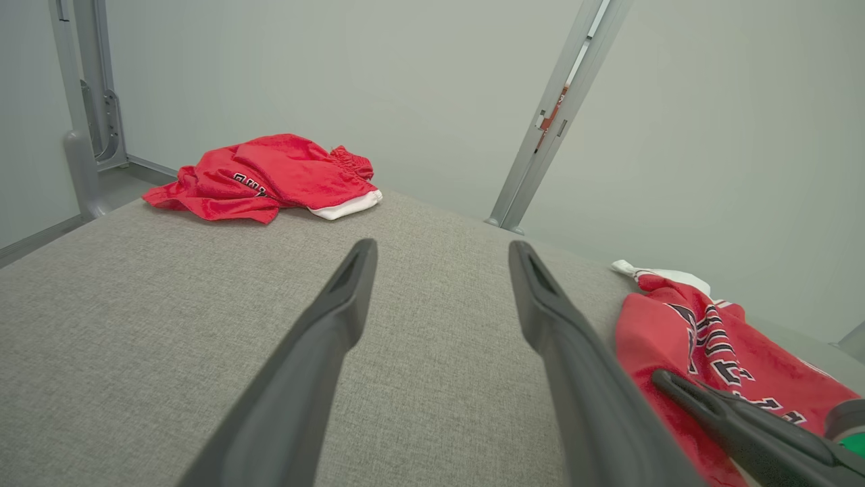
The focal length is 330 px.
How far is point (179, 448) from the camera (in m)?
0.156
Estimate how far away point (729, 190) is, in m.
0.676
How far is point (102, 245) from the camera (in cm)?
25.0
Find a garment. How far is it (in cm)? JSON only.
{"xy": [265, 174], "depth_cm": 32.9}
